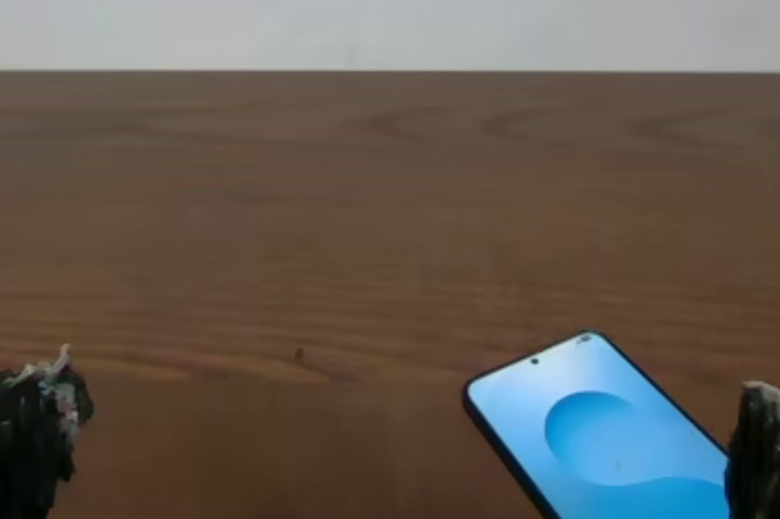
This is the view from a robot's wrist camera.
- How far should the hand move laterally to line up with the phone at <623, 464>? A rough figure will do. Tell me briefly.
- Best guess: 8 centimetres right.
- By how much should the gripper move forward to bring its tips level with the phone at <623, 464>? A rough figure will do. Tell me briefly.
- About 13 centimetres along the axis.
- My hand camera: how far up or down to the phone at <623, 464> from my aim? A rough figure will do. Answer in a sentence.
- Go 14 centimetres down.
